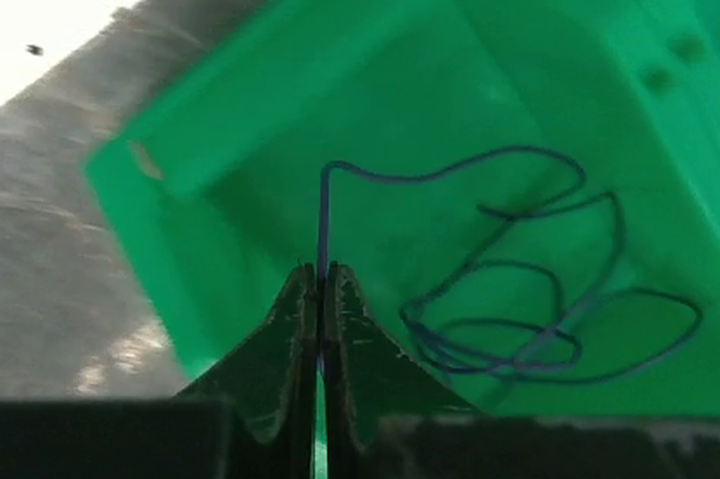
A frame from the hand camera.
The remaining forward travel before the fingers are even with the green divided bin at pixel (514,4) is 2.3 inches.
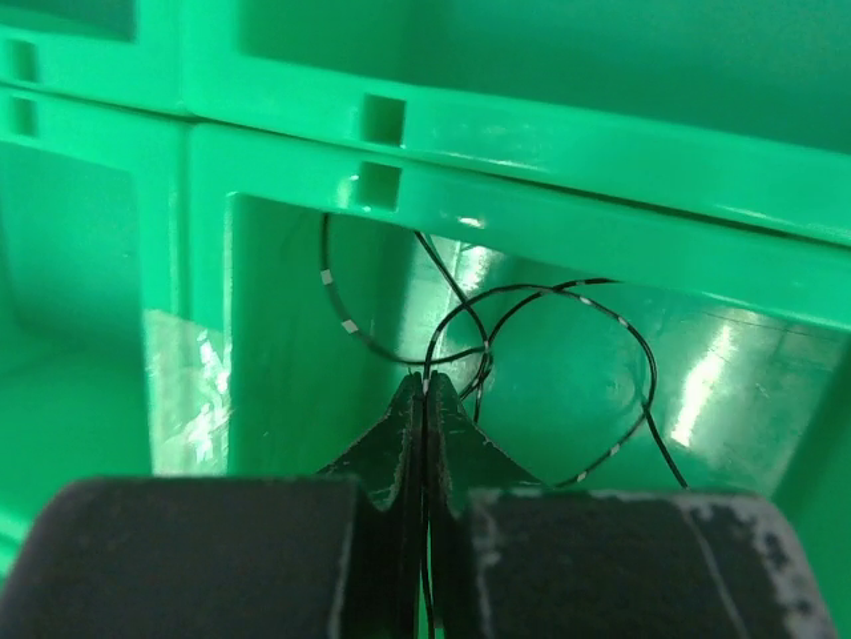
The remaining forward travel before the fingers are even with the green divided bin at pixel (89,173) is 3.3 inches.
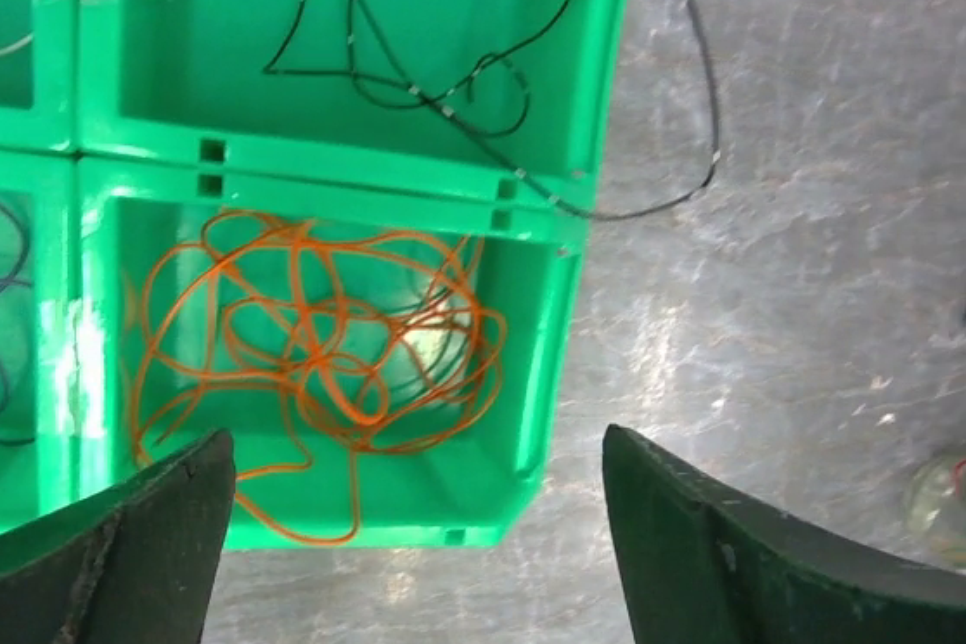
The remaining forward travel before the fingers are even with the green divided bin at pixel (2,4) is 6.3 inches.
